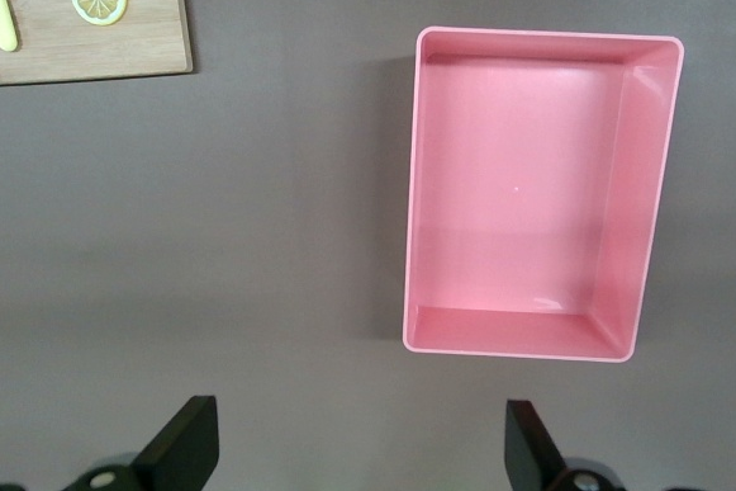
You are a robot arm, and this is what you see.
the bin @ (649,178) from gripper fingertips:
42.6 centimeters.
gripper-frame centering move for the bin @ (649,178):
Right: 26.2 centimeters / up: 7.4 centimeters.
